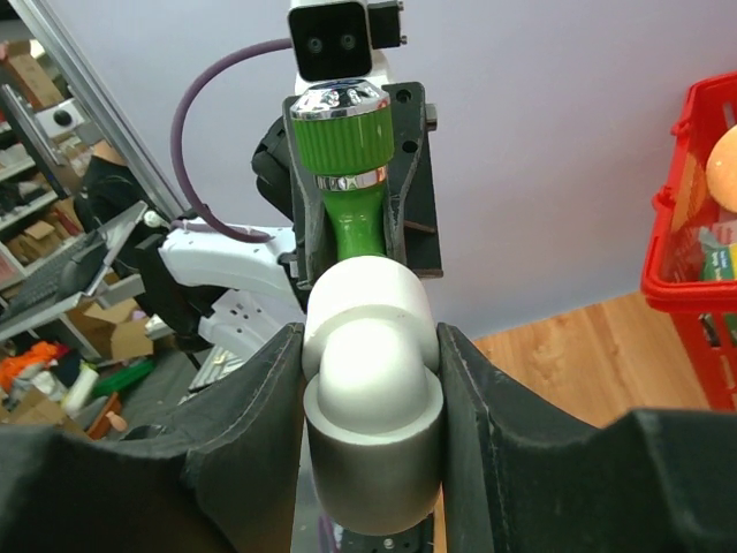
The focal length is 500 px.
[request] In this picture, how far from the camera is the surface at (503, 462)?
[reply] approx. 5.8 centimetres
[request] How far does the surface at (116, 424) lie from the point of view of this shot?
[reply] approx. 295.3 centimetres
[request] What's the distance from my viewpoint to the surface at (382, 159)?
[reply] approx. 18.8 centimetres
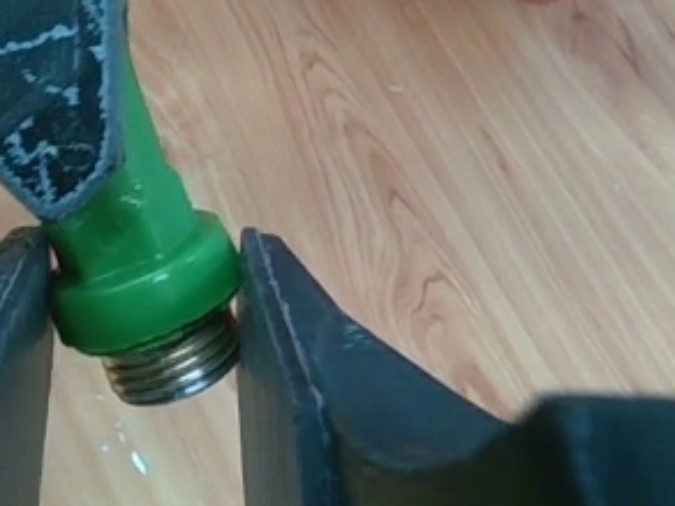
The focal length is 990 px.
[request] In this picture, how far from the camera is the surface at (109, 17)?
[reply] approx. 10.7 centimetres
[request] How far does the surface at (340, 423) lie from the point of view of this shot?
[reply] approx. 8.0 centimetres
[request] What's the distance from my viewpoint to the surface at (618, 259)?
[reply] approx. 50.9 centimetres
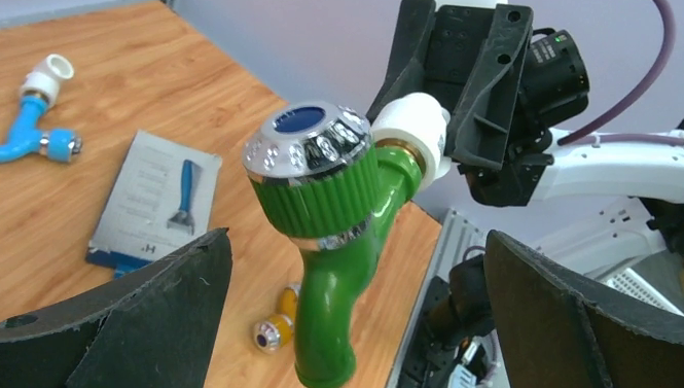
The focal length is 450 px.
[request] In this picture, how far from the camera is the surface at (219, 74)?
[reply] approx. 80.8 centimetres
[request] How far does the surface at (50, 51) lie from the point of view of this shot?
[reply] approx. 64.0 centimetres
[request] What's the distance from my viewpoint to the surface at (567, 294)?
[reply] approx. 9.2 centimetres
